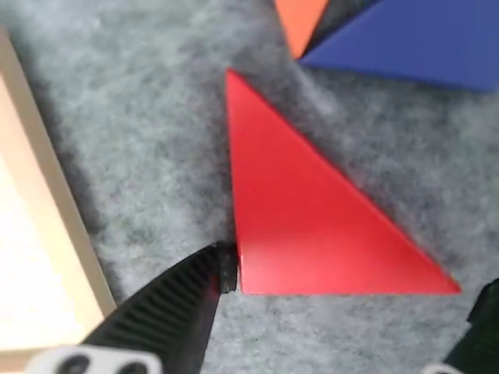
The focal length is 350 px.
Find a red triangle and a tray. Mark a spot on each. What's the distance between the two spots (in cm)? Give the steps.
Red triangle: pixel (304, 211), depth ≈ 10.4 cm
Tray: pixel (54, 195), depth ≈ 10.3 cm
Difference in the image plane ≈ 7.3 cm
Depth difference = 10.4 - 10.3 = 0.1 cm
Straight-line distance = √(difference in the image plane² + depth difference²) = √(7.3² + 0.1²) = 7.3 cm
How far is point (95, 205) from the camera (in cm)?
11.2
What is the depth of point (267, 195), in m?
0.10
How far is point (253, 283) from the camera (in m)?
0.11
